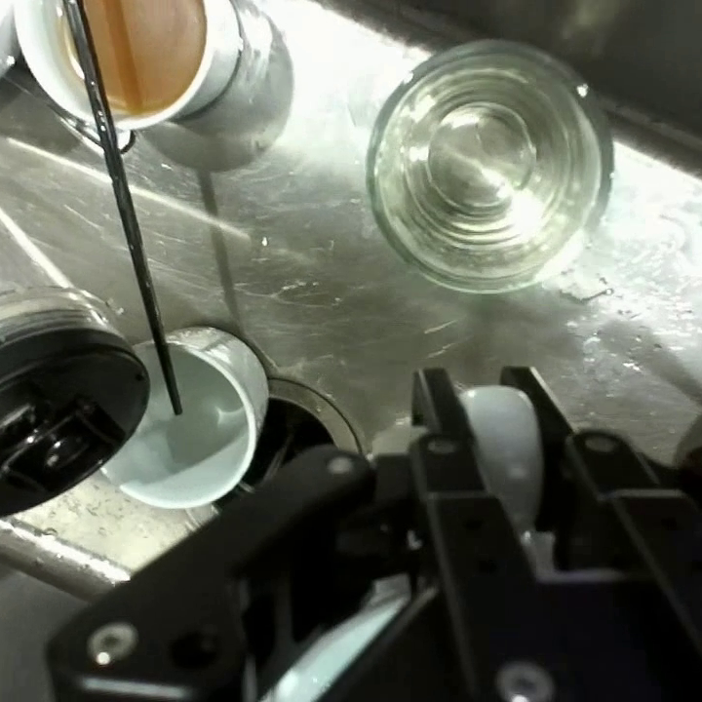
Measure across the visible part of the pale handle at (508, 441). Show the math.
Physical span: about 3.0 cm
Edge pixels: (492, 385), (533, 529)
Span in pixels = sqrt((533 - 492)^2 + (529 - 385)^2) = 150 px
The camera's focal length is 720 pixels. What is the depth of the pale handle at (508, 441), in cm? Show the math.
Distance = focal length * physical span / span in pixels = 720 * 3.0 / 150 = 14.4 cm
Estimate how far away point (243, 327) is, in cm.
41.1
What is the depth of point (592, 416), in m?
0.40
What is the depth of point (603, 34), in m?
0.34
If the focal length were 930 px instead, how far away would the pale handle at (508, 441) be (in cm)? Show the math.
Distance = focal length * physical span / span in pixels = 930 * 3.0 / 150 = 18.6 cm
